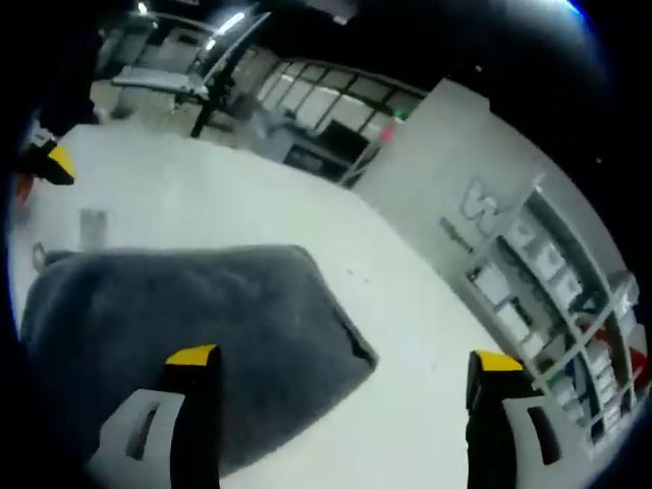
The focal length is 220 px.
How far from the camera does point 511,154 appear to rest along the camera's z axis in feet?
5.740

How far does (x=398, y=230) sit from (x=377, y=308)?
7.720 feet

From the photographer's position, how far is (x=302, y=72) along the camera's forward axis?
391.4cm

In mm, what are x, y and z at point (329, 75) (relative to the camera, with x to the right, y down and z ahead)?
(-224, -3876, 3522)

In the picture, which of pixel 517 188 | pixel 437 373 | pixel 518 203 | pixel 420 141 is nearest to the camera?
pixel 437 373

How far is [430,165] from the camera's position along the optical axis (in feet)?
7.419

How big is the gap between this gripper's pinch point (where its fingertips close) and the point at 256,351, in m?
0.079

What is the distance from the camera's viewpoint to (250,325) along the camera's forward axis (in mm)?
159

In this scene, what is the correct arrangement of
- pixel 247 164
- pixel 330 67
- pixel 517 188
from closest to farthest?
pixel 247 164 < pixel 517 188 < pixel 330 67

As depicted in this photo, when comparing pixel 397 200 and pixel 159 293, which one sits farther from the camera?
pixel 397 200

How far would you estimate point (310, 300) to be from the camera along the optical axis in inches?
8.78

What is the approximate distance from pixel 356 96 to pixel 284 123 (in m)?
2.299

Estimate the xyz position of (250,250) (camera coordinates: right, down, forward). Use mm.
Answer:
(-98, -4, 222)

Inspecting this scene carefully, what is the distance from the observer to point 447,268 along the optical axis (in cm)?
228.2

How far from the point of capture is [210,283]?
0.161 metres

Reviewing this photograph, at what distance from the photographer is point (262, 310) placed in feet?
0.580

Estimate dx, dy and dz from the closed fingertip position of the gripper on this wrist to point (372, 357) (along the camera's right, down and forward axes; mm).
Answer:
(25, 61, 96)

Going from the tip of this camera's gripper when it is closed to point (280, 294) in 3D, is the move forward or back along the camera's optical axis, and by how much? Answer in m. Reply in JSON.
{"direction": "forward", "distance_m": 0.076}

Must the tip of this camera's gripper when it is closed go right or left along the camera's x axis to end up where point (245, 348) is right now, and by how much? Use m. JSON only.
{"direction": "left", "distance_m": 0.082}

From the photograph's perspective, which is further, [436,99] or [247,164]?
[436,99]

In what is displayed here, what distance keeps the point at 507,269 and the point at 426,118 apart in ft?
6.641

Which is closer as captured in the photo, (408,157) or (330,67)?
(408,157)

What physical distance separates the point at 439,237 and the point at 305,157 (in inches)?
68.79

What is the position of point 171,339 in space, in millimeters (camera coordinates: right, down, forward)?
(-113, 57, 104)

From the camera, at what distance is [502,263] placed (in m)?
1.911

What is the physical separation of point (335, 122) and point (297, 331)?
12.837 feet

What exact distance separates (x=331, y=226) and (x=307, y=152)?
1.860 metres
